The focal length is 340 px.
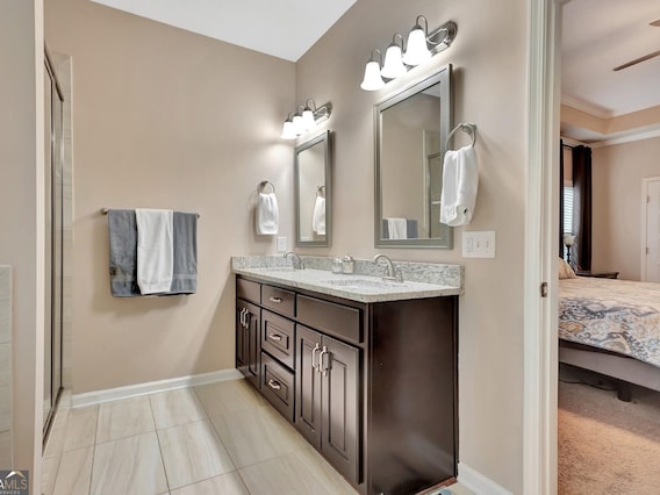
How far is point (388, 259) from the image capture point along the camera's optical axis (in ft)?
6.33

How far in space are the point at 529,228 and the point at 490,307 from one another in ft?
1.23

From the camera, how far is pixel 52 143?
1.90m

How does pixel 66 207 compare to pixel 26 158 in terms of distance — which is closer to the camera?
pixel 26 158

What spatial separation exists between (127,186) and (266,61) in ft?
5.15

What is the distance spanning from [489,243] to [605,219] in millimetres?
4901

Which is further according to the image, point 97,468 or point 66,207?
point 66,207

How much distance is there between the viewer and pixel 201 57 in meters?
2.70

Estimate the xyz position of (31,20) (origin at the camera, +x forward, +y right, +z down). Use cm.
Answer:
(100, -87, -66)

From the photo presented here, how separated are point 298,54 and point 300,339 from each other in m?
2.45

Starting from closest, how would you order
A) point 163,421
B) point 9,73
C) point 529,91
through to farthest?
point 9,73 < point 529,91 < point 163,421

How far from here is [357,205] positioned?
236cm

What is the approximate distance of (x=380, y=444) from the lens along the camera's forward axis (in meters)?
1.42

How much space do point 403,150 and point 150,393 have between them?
2418 millimetres

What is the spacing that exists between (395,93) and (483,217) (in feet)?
3.04

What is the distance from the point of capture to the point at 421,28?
5.61 feet

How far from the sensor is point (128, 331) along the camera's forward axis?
2.45m

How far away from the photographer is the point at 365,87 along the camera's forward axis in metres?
2.04

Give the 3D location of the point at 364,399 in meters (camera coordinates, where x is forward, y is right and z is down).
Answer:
(1.40, 0.14, 0.62)

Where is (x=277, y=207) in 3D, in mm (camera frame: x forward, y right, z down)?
(2931, -452, -341)

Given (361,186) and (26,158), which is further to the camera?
(361,186)

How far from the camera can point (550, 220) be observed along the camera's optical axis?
1.33m

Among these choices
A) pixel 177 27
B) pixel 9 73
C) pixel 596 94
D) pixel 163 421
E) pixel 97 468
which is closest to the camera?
pixel 9 73
